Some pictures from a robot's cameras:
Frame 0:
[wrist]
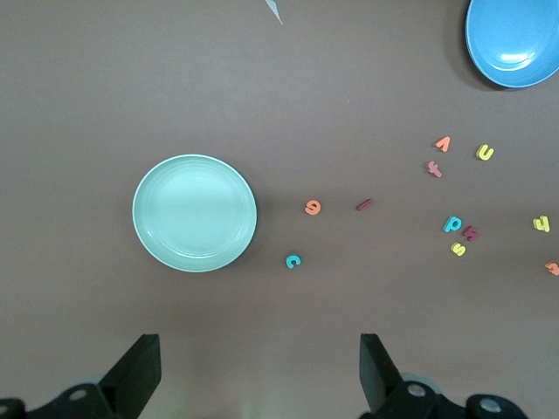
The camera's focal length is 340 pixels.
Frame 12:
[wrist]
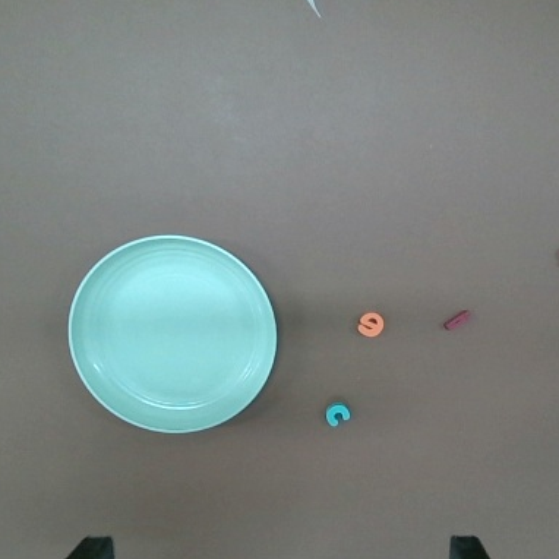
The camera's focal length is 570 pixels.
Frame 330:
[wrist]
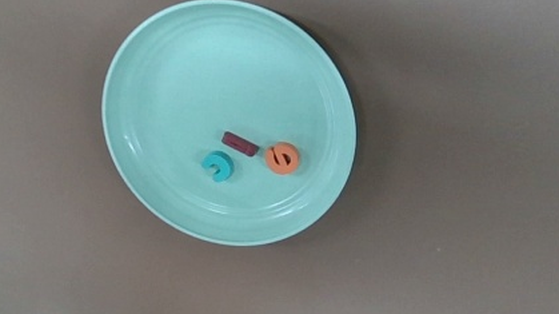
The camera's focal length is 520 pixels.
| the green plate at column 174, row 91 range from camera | 41.3 cm |
